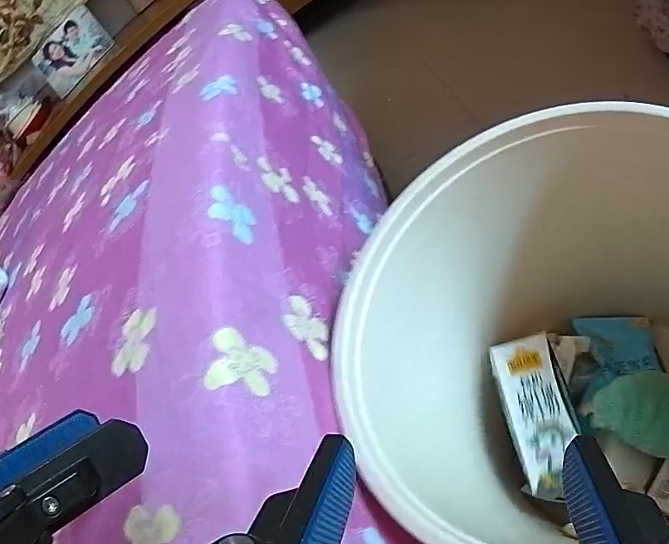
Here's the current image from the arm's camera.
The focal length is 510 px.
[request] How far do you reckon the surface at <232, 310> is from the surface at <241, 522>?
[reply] 99 mm.
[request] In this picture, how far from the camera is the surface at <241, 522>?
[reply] 161 mm.
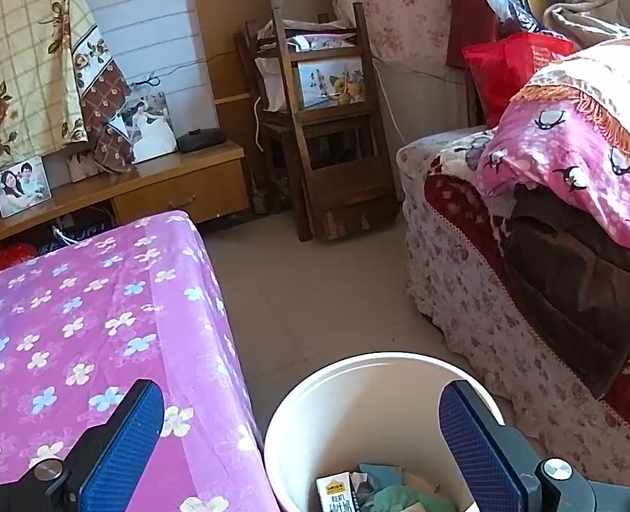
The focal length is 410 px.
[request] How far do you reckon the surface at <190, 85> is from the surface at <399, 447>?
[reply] 1659 mm.
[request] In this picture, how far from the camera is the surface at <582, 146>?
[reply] 479 mm.
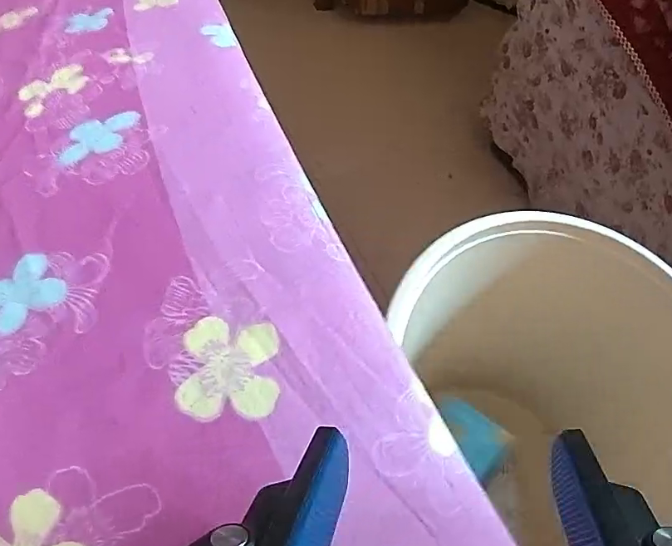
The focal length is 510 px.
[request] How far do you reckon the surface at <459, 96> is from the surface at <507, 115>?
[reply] 235 mm.
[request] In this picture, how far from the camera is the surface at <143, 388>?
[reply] 160 mm.
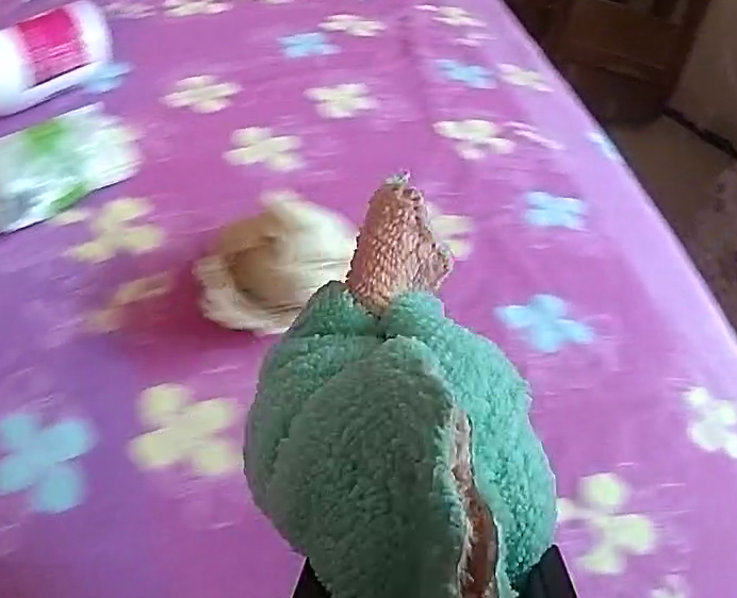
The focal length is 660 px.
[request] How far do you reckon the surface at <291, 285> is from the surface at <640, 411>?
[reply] 162 mm.
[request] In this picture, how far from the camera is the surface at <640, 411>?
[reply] 271 mm.
